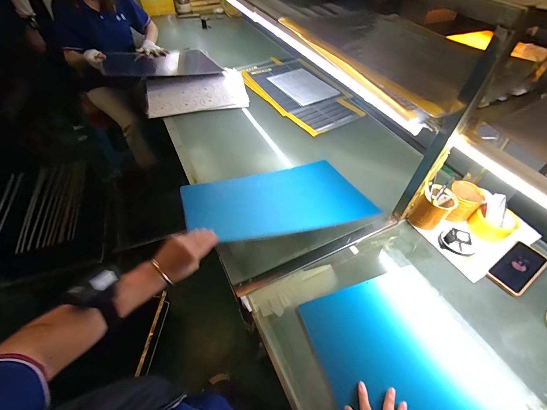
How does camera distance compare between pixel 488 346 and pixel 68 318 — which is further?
pixel 488 346

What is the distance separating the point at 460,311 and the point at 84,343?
73.0 centimetres

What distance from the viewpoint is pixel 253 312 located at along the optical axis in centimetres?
60.7

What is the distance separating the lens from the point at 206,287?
1.283 meters

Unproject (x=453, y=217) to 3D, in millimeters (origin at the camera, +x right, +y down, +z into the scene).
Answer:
(515, 36, 764)

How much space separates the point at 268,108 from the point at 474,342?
1.049 m

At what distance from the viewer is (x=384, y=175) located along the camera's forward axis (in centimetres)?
119.4

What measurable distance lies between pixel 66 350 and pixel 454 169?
3.379ft

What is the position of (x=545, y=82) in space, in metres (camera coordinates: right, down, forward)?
(0.629, -0.284, 0.617)

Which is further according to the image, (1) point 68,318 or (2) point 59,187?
(2) point 59,187

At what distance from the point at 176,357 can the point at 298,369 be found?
0.962 meters

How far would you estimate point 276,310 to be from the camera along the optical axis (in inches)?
23.92

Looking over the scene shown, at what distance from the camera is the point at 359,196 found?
821 millimetres

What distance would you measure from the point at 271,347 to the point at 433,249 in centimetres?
49.1

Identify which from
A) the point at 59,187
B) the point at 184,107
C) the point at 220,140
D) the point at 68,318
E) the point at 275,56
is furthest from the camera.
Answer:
the point at 275,56

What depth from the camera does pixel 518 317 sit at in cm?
61.6

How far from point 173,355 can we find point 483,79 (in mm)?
1472

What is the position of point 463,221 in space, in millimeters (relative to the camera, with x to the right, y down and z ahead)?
(544, 48, 762)

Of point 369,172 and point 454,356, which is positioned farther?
point 369,172

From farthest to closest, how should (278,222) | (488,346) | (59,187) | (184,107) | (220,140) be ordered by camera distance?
1. (59,187)
2. (184,107)
3. (220,140)
4. (278,222)
5. (488,346)

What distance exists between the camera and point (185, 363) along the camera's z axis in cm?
126.1

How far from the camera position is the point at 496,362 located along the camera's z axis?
21.45 inches

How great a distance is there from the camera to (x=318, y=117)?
1.127 meters
